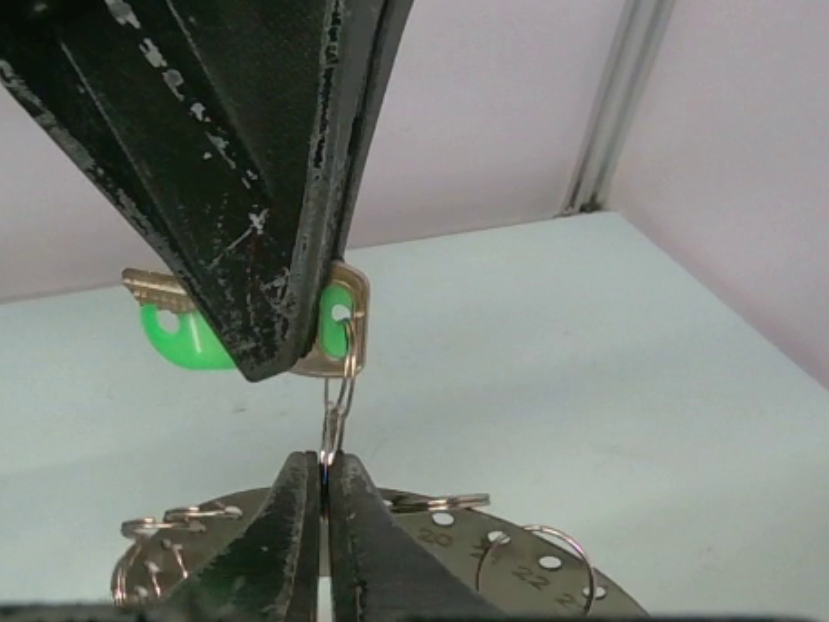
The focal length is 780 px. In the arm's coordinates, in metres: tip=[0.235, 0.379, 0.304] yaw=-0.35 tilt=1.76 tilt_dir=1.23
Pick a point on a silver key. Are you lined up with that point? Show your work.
Silver key: at (351, 325)
Spot straight below the gripper: below the picture
Error right in the picture ~ 0.003 m
Error up in the picture ~ 0.015 m
Picture right, in the arm's axes = (cos(yaw), sin(yaw)) = (cos(-0.35), sin(-0.35)) = (0.939, -0.343)
Picture up, in the arm's axes = (-sin(yaw), cos(yaw)) = (0.343, 0.939)
Move = error right * picture right + error up * picture up = 0.003 * (0.939, -0.343) + 0.015 * (0.343, 0.939) = (0.008, 0.013) m
Target = tip + move = (0.235, 0.379) + (0.008, 0.013) = (0.243, 0.392) m
Length of the move = sqrt(0.008**2 + 0.013**2) = 0.015 m
Lined up (within 0.02 m)? 0.015 < 0.02, so yes
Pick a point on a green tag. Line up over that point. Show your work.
Green tag: at (180, 338)
Spot straight below the gripper: below the picture
Error right in the picture ~ -0.031 m
Error up in the picture ~ 0.023 m
Picture right, in the arm's axes = (cos(yaw), sin(yaw)) = (cos(-0.35), sin(-0.35)) = (0.939, -0.343)
Picture up, in the arm's axes = (-sin(yaw), cos(yaw)) = (0.343, 0.939)
Move = error right * picture right + error up * picture up = -0.031 * (0.939, -0.343) + 0.023 * (0.343, 0.939) = (-0.021, 0.032) m
Target = tip + move = (0.235, 0.379) + (-0.021, 0.032) = (0.214, 0.411) m
Length of the move = sqrt((-0.021)**2 + 0.032**2) = 0.038 m
Lined up before moving (within 0.02 m)? 0.038 >= 0.02, so no
